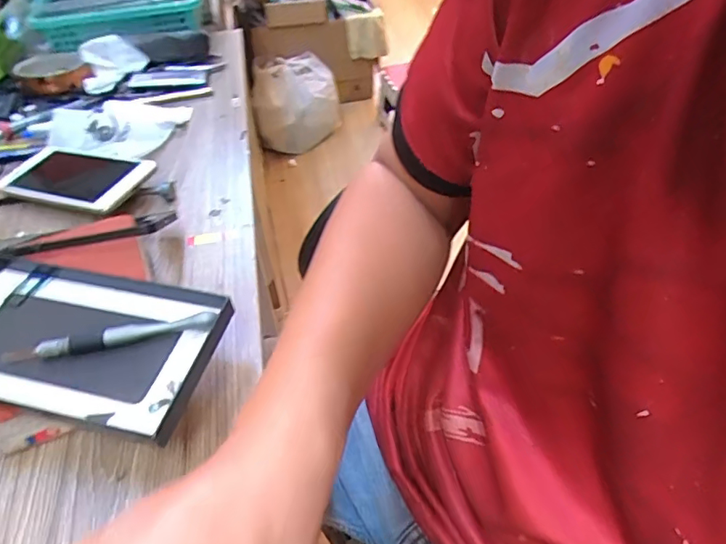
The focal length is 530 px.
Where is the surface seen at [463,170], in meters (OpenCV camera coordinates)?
(0.060, -0.061, 0.318)

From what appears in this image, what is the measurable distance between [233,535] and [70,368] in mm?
200

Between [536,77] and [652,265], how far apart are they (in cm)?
9.6

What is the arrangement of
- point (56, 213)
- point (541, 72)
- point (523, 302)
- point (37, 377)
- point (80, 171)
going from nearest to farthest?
1. point (541, 72)
2. point (523, 302)
3. point (37, 377)
4. point (56, 213)
5. point (80, 171)

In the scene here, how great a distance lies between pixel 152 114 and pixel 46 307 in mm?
320

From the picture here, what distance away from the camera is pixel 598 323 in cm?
25.2

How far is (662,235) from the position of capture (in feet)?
0.707

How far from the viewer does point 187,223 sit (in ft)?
1.572

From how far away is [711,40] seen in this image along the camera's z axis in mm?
182

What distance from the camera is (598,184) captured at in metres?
0.222

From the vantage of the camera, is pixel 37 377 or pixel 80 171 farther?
pixel 80 171

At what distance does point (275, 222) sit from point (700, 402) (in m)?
1.597

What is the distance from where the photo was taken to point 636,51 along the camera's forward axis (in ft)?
0.665

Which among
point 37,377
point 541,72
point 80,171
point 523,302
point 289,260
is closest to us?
point 541,72

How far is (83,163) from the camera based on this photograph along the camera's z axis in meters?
0.531

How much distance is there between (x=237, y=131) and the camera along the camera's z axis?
0.600 m

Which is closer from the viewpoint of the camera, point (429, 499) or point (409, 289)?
point (409, 289)

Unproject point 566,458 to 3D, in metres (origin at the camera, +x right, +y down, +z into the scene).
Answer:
(0.116, 0.106, 0.305)

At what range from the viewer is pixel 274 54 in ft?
6.061

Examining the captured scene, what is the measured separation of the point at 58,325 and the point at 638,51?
0.357m

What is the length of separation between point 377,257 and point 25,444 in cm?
25.3

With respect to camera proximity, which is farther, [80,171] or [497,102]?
[80,171]

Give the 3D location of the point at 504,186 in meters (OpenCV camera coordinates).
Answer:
(0.070, -0.043, 0.263)
